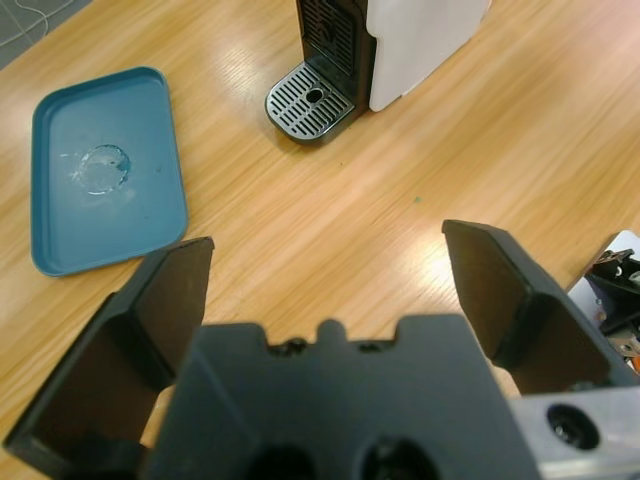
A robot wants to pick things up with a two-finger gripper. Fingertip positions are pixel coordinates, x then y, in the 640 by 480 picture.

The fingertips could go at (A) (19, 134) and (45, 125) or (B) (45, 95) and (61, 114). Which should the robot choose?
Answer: B

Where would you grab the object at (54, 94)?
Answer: [[28, 188], [51, 181]]

